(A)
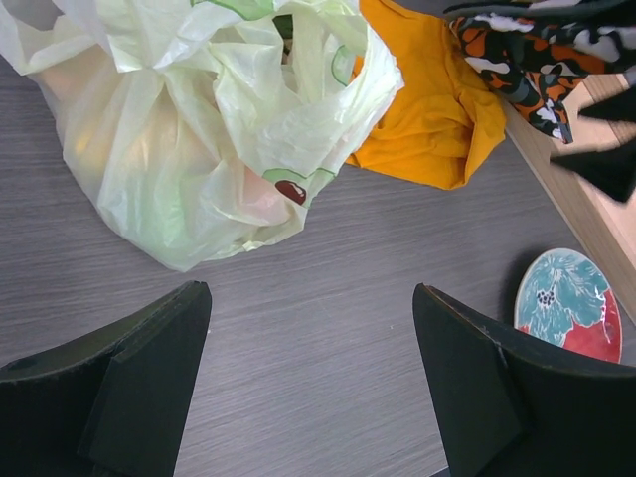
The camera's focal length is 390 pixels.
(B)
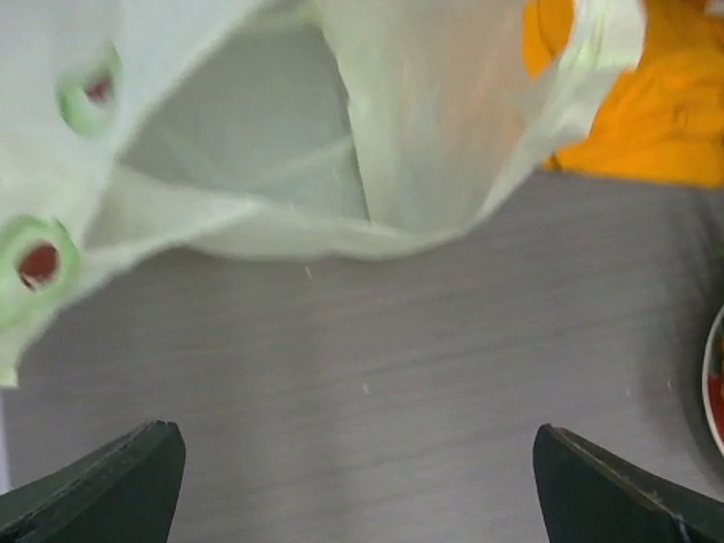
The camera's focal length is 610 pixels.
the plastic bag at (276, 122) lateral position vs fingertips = left: 7.1 cm
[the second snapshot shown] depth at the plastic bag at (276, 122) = 50.3 cm
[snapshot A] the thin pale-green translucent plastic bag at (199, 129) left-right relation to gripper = left
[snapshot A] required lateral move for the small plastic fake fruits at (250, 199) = left
